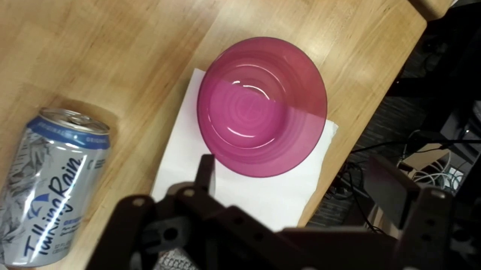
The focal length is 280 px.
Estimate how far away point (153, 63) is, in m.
0.271
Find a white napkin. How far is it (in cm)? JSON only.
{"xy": [273, 198], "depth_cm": 29.7}
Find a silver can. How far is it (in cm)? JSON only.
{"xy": [62, 151], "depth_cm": 20.3}
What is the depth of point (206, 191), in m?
0.120
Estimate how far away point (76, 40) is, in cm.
24.8
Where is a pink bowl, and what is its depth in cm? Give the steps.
Pixel: (263, 99)
Opposite edges: (262, 37), (262, 177)
Apparent size = 177 - 37 = 140 px
Actual size ~ 13.3 cm
Distance = focal length * actual size / apparent size = 280 * 13.3 / 140 = 26.6 cm
